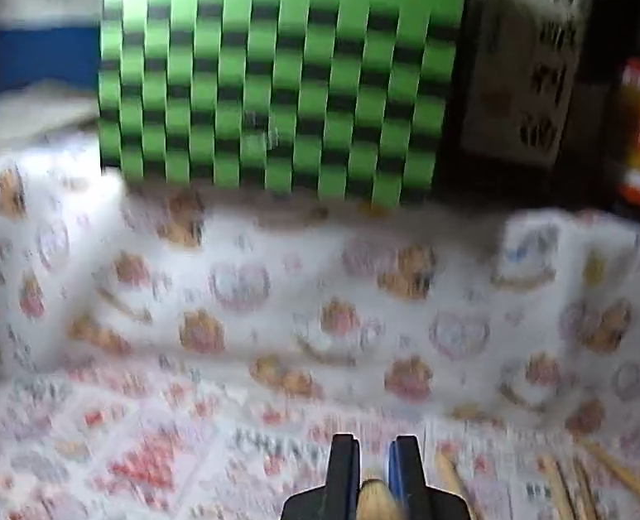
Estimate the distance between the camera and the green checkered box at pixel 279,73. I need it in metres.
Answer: 0.223 metres.
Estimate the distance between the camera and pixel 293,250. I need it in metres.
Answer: 0.280 metres.
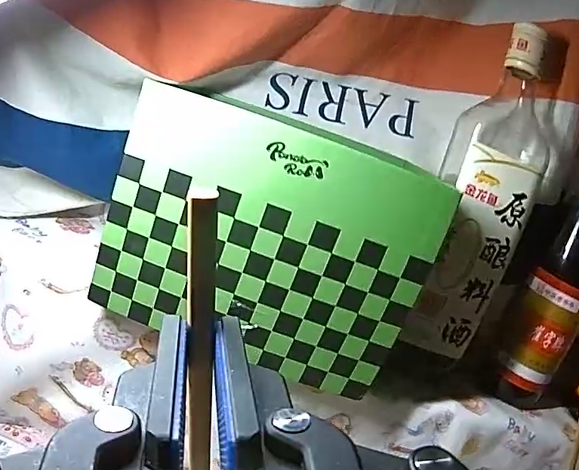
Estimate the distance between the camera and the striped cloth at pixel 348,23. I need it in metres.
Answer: 0.298 metres.
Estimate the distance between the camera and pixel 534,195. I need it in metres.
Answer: 0.280 metres.
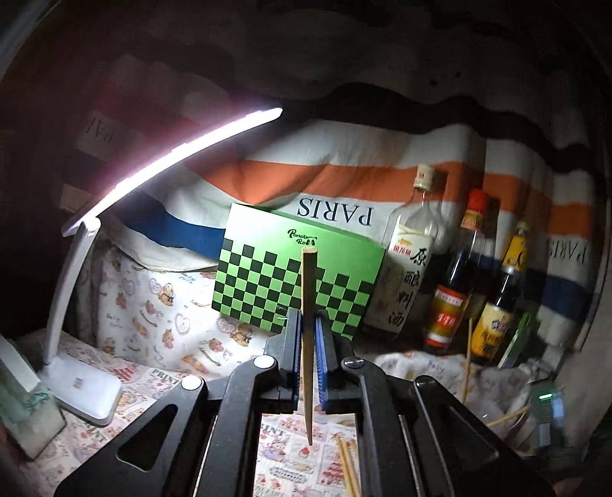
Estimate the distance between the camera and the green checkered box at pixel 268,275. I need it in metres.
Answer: 0.252 metres.
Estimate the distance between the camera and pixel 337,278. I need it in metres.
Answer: 0.243 metres.
